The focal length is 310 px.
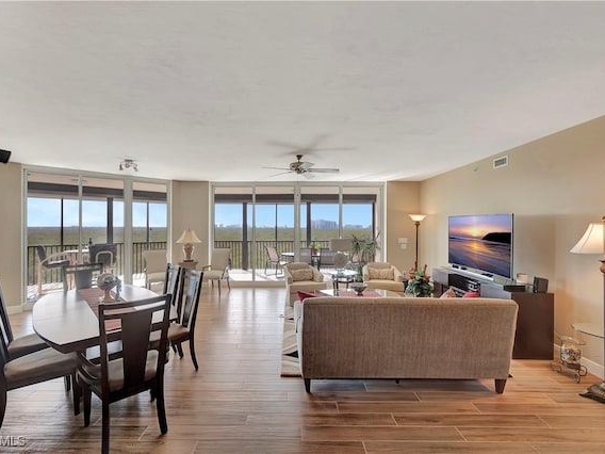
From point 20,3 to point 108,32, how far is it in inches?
14.1

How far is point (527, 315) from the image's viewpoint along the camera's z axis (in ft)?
11.3

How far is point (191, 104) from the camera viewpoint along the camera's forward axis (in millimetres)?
2638

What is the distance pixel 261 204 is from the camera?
7.62 m

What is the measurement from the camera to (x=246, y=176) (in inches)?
254

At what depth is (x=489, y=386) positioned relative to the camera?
291 cm

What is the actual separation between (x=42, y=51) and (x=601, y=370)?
17.0 ft

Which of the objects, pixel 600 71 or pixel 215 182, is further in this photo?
pixel 215 182

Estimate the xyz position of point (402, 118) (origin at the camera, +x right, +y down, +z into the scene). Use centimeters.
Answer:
(95, -104, 303)

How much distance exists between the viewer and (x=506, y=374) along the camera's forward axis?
9.02ft

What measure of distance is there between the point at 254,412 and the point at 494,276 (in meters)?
3.49

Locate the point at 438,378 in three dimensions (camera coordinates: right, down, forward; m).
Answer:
(1.17, 1.32, 2.75)

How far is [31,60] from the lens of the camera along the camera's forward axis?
191 cm

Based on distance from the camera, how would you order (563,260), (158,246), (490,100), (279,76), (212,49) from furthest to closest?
(158,246) → (563,260) → (490,100) → (279,76) → (212,49)

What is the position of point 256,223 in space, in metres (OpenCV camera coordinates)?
(-1.15, -0.09, 7.65)

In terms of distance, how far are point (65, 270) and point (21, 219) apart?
8.15ft

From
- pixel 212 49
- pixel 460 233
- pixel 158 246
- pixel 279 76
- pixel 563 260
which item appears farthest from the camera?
pixel 158 246

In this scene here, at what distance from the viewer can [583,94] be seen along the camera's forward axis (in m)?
2.52

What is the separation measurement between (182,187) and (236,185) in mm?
1251

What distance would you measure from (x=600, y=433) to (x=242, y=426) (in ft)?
8.41

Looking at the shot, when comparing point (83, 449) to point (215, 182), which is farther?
point (215, 182)

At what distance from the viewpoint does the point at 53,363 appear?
2.18 metres

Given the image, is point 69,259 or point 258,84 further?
point 69,259
